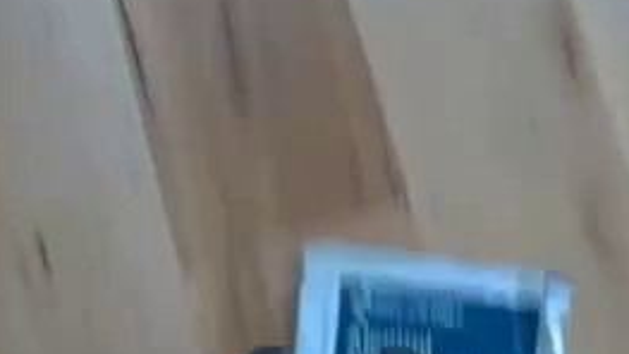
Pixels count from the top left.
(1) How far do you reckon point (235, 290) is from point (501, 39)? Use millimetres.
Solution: 72 millimetres
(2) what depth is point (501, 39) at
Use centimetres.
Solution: 15.7 centimetres
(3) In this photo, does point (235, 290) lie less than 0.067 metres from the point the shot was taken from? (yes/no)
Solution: No
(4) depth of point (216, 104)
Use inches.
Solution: 5.7 inches
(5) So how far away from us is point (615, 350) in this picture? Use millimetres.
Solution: 144 millimetres
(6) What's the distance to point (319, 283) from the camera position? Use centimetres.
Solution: 13.9 centimetres
